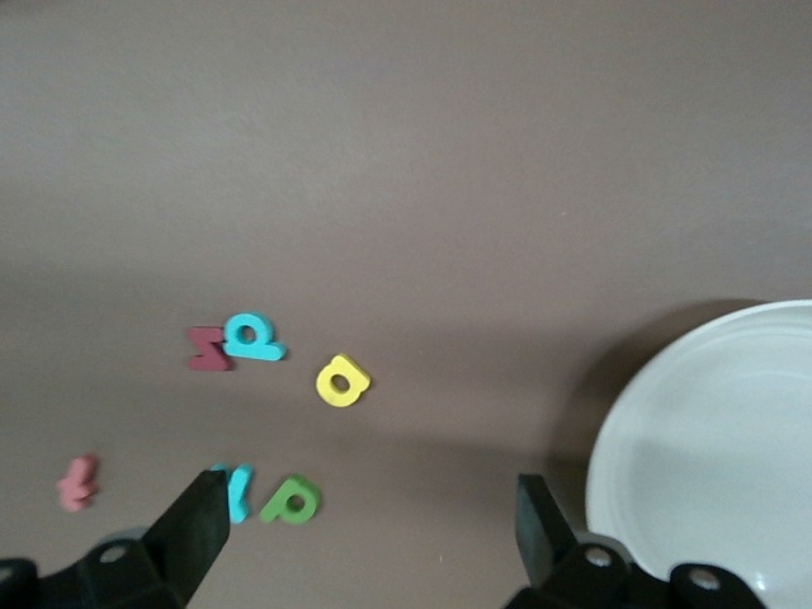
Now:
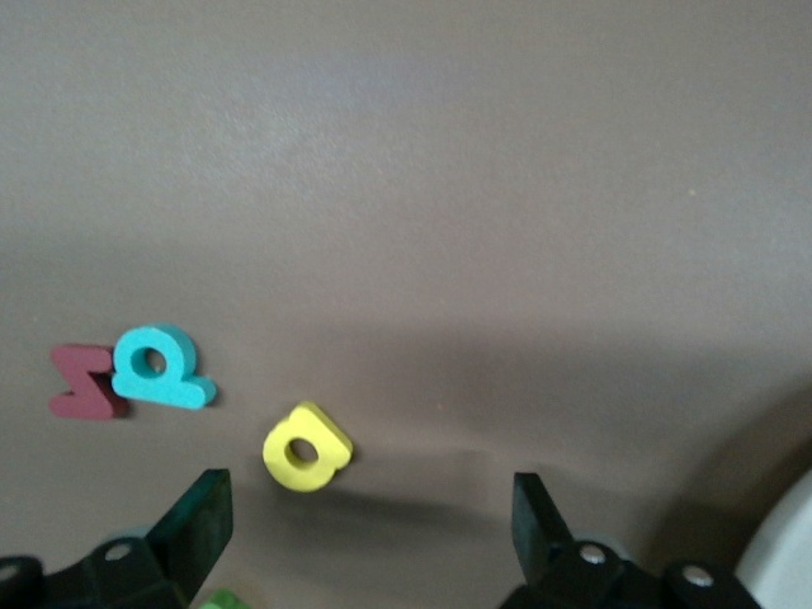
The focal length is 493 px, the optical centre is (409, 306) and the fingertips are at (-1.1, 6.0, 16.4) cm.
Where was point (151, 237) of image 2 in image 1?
[243, 260]
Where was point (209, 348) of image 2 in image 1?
[281, 324]
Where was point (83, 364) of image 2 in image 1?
[205, 338]
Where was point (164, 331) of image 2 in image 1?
[254, 315]
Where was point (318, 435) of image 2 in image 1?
[349, 372]
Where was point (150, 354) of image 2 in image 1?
[246, 329]
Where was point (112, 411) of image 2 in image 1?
[224, 365]
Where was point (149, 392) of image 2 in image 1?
[246, 352]
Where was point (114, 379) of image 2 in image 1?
[225, 346]
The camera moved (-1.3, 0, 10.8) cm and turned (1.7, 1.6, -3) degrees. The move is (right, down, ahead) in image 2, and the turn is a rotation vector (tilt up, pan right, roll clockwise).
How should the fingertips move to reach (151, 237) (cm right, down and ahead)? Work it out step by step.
In image 1: (243, 260)
Lens distortion: small
With the camera's turn undone = (243, 260) rotated by (-1.7, -1.6, 3) degrees = (230, 265)
Disparity in x = 230 - 151 = 79 px
Pixels from centre = 230 - 409 = -179 px
Depth = (focal length × move right - pixels from centre × move ahead) / disparity = (493 × (-1.3) - (-179) × 10.8) / 79 = (-640.9 - (-1933.2)) / 79 = 1292.3 / 79 = 16.4 cm
Right of the camera = (x - centre x) × depth / focal length = (151 - 409) × 16.4 / 493 = -8.6 cm
Down from the camera = (y - centre y) × depth / focal length = (237 - 306) × 16.4 / 493 = -2.3 cm
From the fingertips = (right, down, depth) - fingertips = (-8.6, -2.3, 16.4) - (-1.1, 6.0, 16.4) = (-7.5, -8.3, 0.0) cm
Between the fingers? no
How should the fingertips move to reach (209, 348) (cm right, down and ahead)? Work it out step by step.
In image 1: (281, 324)
Lens distortion: small
With the camera's turn undone = (281, 324) rotated by (-1.7, -1.6, 3) degrees = (265, 332)
Disparity in x = 265 - 209 = 56 px
Pixels from centre = 265 - 409 = -144 px
Depth = (focal length × move right - pixels from centre × move ahead) / disparity = (493 × (-1.3) - (-144) × 10.8) / 56 = (-640.9 - (-1555.2)) / 56 = 914.3 / 56 = 16.3 cm
Right of the camera = (x - centre x) × depth / focal length = (209 - 409) × 16.3 / 493 = -6.6 cm
Down from the camera = (y - centre y) × depth / focal length = (348 - 306) × 16.3 / 493 = 1.4 cm
From the fingertips = (right, down, depth) - fingertips = (-6.6, 1.4, 16.3) - (-1.1, 6.0, 16.4) = (-5.5, -4.6, -0.1) cm
Between the fingers? no
